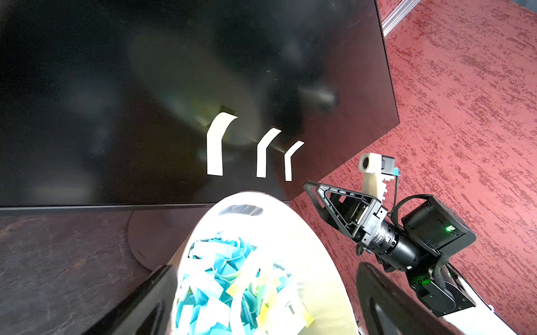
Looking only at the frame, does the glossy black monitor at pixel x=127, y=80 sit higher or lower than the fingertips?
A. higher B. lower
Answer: A.
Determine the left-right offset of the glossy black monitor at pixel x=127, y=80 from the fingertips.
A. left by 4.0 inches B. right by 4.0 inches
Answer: A.
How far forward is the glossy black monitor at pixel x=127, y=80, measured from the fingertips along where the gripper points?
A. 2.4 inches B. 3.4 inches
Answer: B.
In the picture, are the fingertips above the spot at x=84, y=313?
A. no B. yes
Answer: B.
